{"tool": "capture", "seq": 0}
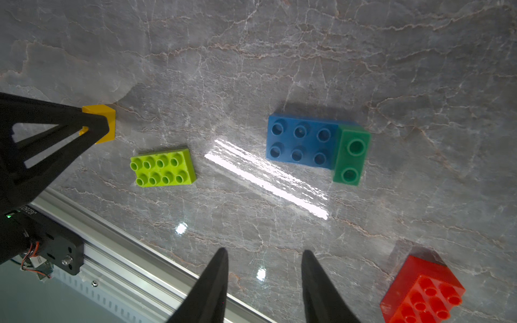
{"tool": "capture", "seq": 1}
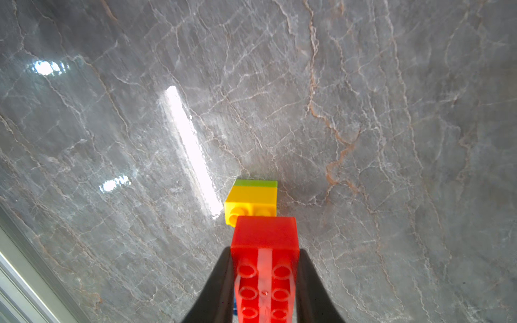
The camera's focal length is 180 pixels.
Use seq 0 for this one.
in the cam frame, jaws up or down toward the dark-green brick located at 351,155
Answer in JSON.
{"estimate": "up"}
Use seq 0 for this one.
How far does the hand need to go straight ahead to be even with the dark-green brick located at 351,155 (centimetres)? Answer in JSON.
{"estimate_cm": 3.4}
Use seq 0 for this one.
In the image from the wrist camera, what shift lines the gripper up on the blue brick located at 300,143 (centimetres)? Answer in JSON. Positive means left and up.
{"left_cm": -2.5, "up_cm": 3.7}
